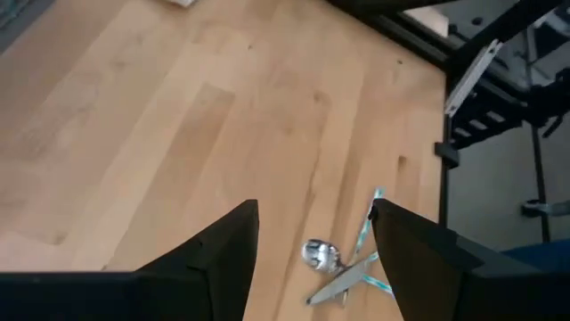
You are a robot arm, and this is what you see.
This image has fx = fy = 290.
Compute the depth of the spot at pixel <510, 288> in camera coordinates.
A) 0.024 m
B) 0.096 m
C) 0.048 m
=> C) 0.048 m
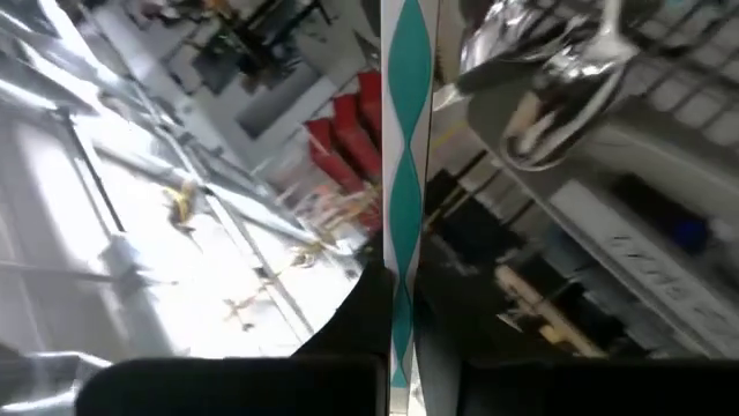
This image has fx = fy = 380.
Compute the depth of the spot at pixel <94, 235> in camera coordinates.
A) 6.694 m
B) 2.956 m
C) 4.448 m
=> B) 2.956 m
